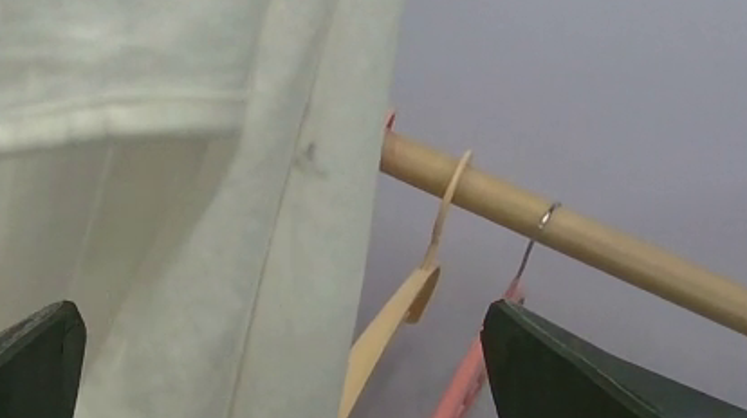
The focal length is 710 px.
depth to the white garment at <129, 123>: 16.2 cm
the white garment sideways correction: left by 3.4 cm
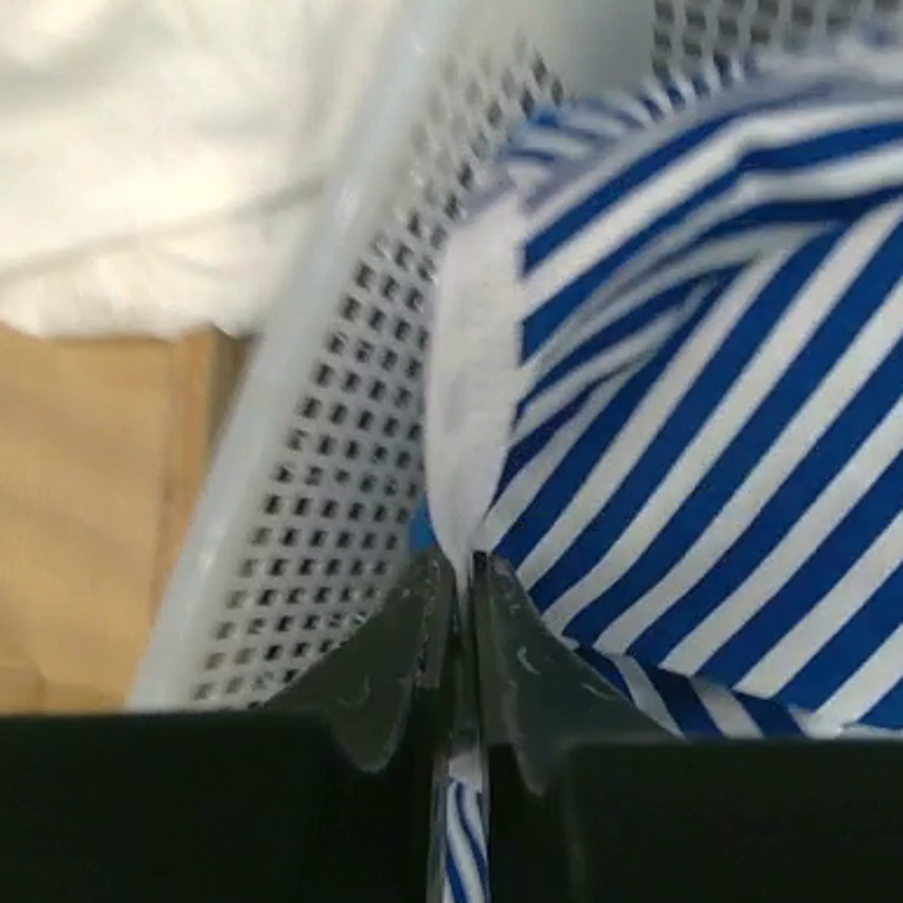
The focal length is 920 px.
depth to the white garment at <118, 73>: 29.4 cm
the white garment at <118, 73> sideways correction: left by 11.8 cm
